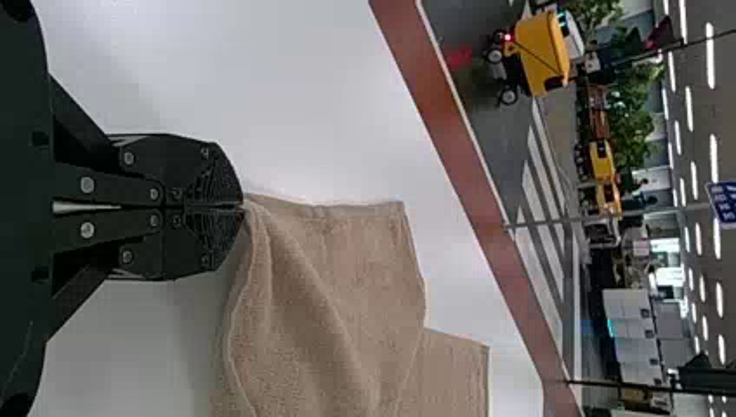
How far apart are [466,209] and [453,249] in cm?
241.5

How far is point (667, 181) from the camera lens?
28.127 feet

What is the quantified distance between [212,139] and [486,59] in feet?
14.53

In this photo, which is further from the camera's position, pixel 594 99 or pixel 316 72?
pixel 594 99

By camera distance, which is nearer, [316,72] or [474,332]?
[316,72]

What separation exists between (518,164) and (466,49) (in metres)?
1.62

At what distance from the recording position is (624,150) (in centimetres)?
917.6

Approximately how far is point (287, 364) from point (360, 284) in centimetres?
11.6

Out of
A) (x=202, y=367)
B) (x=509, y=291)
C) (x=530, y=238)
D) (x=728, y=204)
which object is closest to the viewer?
(x=202, y=367)

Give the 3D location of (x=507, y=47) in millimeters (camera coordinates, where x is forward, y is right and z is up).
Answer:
(3888, 1452, 1656)

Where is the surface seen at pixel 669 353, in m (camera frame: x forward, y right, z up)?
(6.830, 5.526, -2.694)

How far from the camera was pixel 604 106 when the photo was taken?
10002 millimetres

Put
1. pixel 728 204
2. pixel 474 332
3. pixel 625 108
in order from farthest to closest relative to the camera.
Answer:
pixel 625 108, pixel 728 204, pixel 474 332

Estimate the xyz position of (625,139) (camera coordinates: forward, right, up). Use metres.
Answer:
(9.234, 6.386, 1.663)

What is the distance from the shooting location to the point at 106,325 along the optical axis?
0.20 meters

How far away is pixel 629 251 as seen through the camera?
7.58 m

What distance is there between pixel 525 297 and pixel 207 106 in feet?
13.99

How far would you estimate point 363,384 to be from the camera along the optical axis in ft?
1.11

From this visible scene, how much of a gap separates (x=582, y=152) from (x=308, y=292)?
9738mm

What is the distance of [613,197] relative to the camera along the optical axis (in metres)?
7.64

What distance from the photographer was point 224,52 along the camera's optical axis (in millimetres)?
291

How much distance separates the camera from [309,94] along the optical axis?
0.36 m

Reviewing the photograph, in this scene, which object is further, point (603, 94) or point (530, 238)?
point (603, 94)
